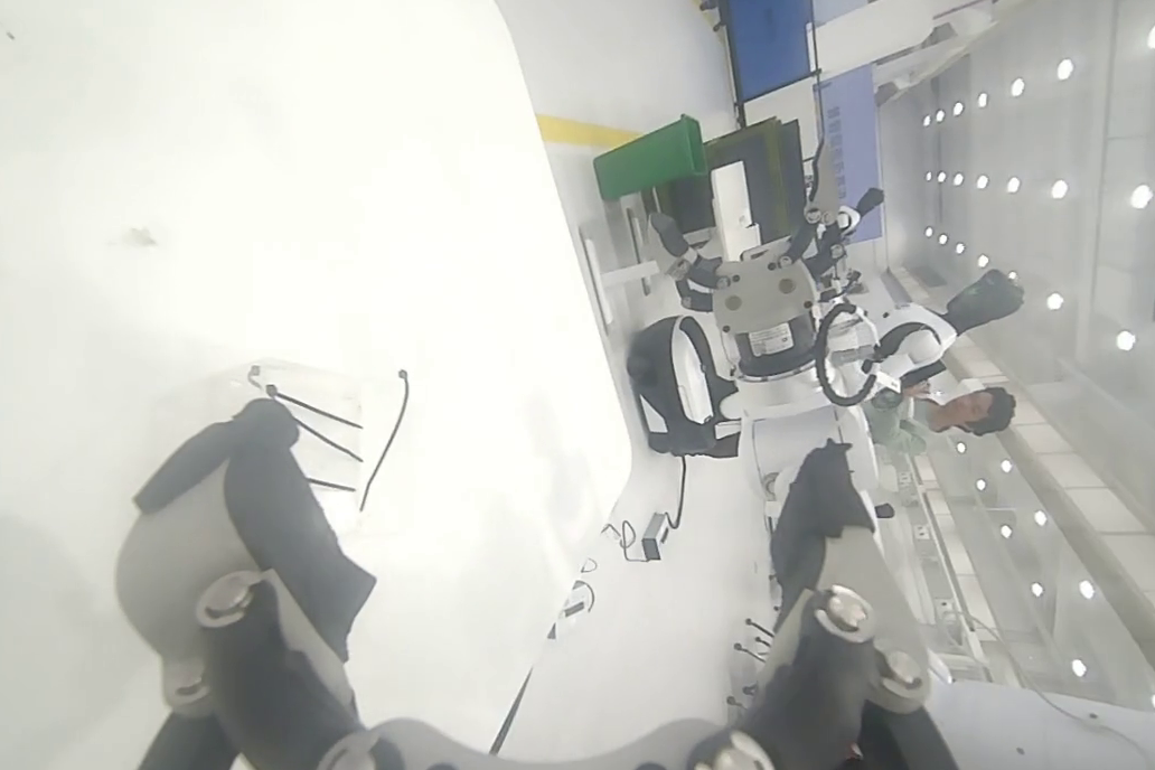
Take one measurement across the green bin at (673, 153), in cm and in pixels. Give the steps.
True span ≈ 50.9 cm
Edges: (595, 173), (702, 143)
Span in the image = √((702 − 595)² + (173 − 143)²) = 111 px
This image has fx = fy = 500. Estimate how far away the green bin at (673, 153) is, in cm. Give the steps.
Distance from the camera = focal length × true span ÷ span in the image = 500 × 50.9 ÷ 111 = 229.3 cm
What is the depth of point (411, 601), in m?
0.35
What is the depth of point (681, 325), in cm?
243.8
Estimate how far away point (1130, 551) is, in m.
5.22
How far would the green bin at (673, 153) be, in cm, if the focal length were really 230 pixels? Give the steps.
Distance from the camera = focal length × true span ÷ span in the image = 230 × 50.9 ÷ 111 = 105.5 cm
